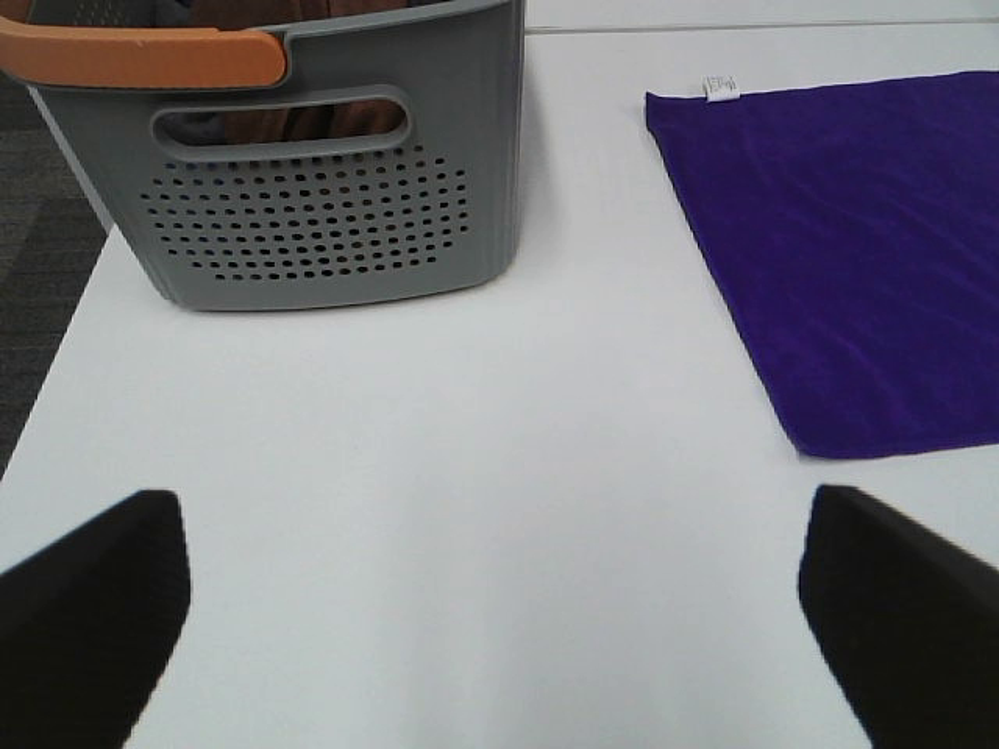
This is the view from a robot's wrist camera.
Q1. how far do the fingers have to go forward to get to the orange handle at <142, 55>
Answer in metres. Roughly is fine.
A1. Approx. 0.25m

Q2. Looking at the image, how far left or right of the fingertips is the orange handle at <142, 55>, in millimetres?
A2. 144mm left

